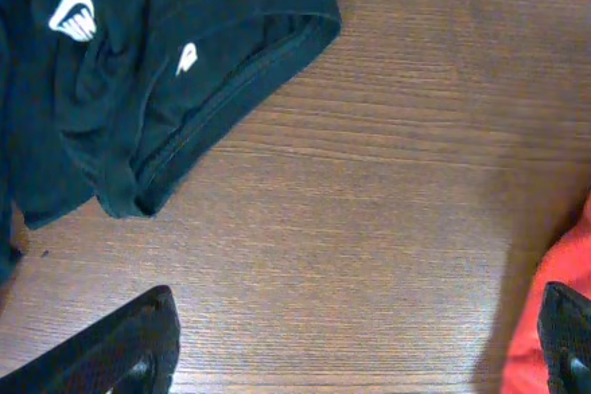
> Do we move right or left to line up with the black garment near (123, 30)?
left
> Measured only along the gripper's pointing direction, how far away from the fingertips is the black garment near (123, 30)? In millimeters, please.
166
